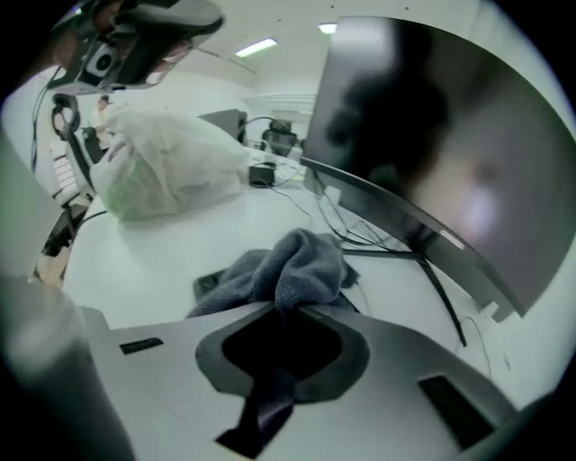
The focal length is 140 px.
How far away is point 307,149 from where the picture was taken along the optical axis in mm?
245

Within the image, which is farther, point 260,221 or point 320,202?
point 320,202

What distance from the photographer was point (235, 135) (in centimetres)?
51.9

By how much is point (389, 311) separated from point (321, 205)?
29.1 centimetres

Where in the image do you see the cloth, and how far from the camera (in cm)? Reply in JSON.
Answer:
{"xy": [288, 263], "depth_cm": 10.5}

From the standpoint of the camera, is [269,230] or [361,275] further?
[269,230]

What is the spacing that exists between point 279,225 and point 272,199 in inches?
4.38

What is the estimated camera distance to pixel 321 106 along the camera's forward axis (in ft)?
0.639

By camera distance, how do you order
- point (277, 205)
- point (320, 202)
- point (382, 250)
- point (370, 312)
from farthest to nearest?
point (320, 202)
point (277, 205)
point (382, 250)
point (370, 312)

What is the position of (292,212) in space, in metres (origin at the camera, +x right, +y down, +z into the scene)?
(0.011, -0.045, 0.307)

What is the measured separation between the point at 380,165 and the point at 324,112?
5.51 inches

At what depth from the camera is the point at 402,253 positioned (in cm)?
22.7

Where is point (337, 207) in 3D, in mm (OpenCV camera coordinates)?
(140, -68, 366)

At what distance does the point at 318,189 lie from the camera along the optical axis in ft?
1.280

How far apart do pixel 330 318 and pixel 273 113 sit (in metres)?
4.798

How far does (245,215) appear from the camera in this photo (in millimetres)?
254

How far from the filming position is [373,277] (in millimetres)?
191

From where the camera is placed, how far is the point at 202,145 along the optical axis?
0.186 metres
